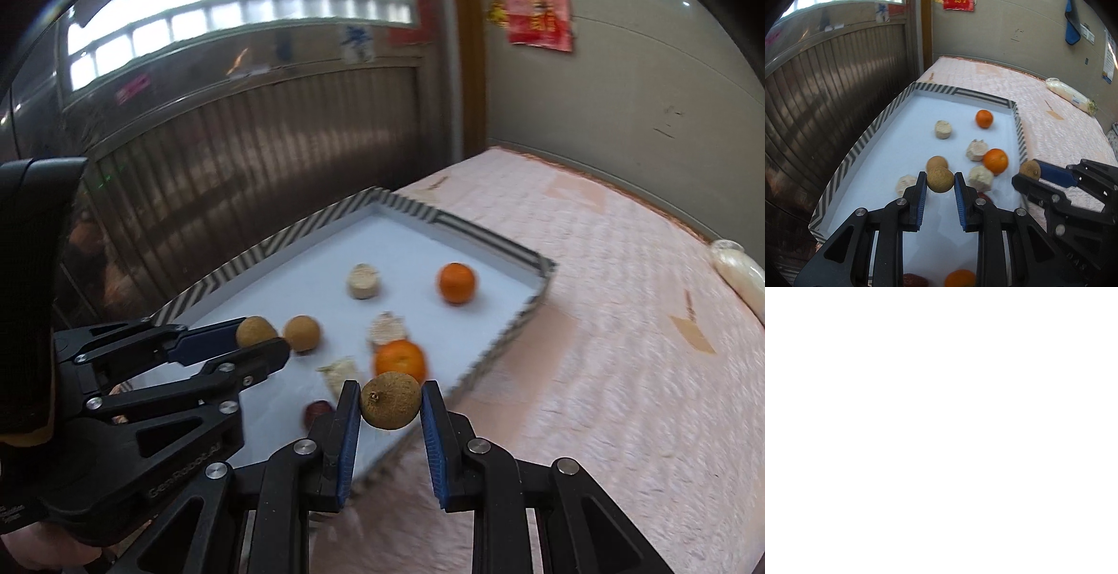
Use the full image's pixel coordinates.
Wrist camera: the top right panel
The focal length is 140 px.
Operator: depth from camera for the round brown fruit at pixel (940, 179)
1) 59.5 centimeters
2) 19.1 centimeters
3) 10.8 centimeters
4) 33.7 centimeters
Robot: 3
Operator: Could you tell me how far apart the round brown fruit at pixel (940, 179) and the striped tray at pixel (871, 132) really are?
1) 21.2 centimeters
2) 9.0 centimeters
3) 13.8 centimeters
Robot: 3
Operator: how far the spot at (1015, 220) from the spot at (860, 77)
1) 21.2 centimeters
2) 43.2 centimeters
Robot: 2
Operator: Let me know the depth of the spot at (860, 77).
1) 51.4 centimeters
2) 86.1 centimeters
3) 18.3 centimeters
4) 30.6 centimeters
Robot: 4
